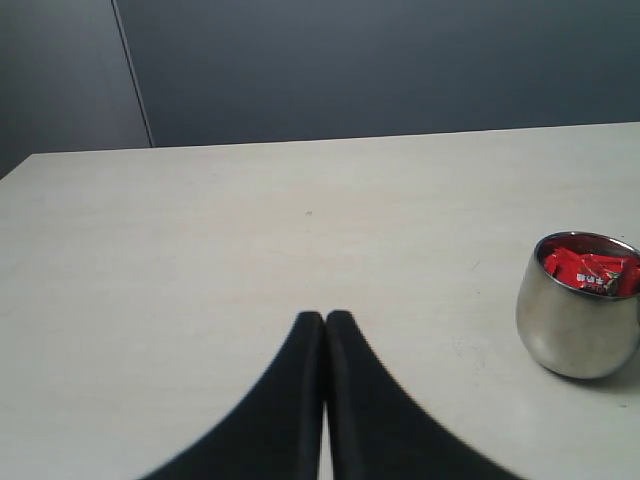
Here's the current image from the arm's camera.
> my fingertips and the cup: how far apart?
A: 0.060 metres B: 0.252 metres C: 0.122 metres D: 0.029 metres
B
